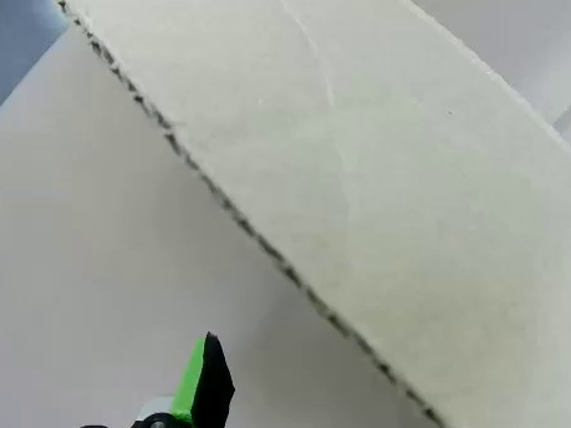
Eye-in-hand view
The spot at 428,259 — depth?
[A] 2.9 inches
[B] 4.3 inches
A
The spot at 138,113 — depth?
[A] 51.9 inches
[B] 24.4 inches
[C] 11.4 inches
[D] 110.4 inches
C
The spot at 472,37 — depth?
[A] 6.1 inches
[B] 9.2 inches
B
